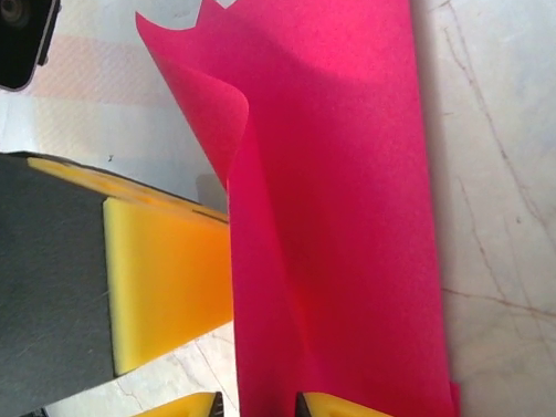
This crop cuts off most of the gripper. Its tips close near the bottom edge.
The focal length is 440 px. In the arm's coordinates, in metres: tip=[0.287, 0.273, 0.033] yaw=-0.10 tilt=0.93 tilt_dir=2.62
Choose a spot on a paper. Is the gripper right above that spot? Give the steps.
Paper: at (293, 82)
Going straight down, the gripper lands at: (259, 414)
Gap right in the image ~ -0.011 m, after correcting for the viewing angle (in raw pixels, the point is right of the landing spot)
Gap up in the image ~ 0.073 m
Image right, in the arm's axes = (cos(yaw), sin(yaw)) = (cos(-0.10), sin(-0.10)) = (0.995, -0.100)
Image up, in the arm's axes = (-sin(yaw), cos(yaw)) = (0.100, 0.995)
Move = gap right * image right + gap up * image up = -0.011 * (0.995, -0.100) + 0.073 * (0.100, 0.995) = (-0.004, 0.074) m
Target = tip + move = (0.287, 0.273) + (-0.004, 0.074) = (0.283, 0.347) m
Length of the move = sqrt((-0.004)**2 + 0.074**2) = 0.074 m
Lined up (within 0.02 m)? 0.074 >= 0.02, so no
